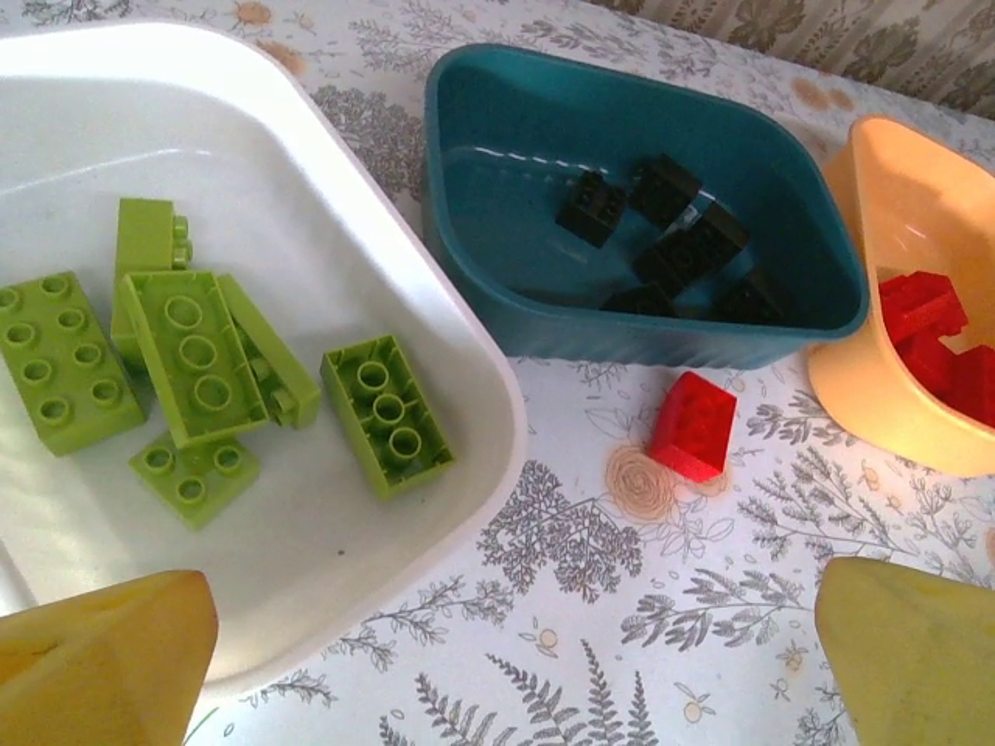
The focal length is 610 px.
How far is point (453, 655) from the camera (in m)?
0.241
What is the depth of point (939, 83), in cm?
62.2
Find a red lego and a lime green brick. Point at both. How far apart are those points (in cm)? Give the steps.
Red lego: pixel (689, 443), depth: about 29.6 cm
Lime green brick: pixel (73, 387), depth: about 21.4 cm
Offset in the image plane: about 24.6 cm
Depth offset = 29.6 - 21.4 = 8.2 cm
Straight-line distance = sqrt(offset in the image plane^2 + depth offset^2) = sqrt(24.6^2 + 8.2^2) = 25.9 cm
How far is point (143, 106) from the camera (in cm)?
26.4
